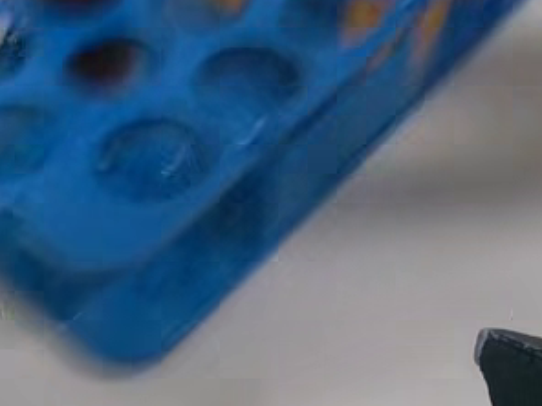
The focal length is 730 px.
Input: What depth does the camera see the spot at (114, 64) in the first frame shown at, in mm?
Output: Around 202 millimetres
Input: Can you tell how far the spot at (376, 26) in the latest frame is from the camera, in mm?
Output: Around 212 millimetres
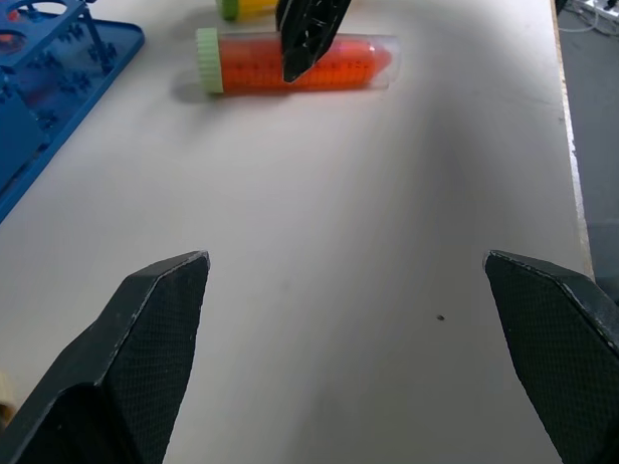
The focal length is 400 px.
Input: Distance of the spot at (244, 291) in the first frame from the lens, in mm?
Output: Around 199 millimetres
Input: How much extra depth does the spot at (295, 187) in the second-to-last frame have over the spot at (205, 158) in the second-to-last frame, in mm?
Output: Around 33 millimetres
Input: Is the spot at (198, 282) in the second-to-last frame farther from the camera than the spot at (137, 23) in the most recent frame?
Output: No
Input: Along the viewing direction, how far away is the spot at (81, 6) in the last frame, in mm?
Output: Around 213 millimetres
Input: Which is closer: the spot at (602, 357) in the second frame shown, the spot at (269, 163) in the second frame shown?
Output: The spot at (602, 357) in the second frame shown
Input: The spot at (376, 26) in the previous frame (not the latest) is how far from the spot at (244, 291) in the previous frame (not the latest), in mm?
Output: Around 82 millimetres
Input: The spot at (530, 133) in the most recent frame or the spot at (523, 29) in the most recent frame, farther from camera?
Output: The spot at (523, 29) in the most recent frame
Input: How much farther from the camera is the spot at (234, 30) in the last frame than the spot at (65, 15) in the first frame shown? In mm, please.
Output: 71 millimetres
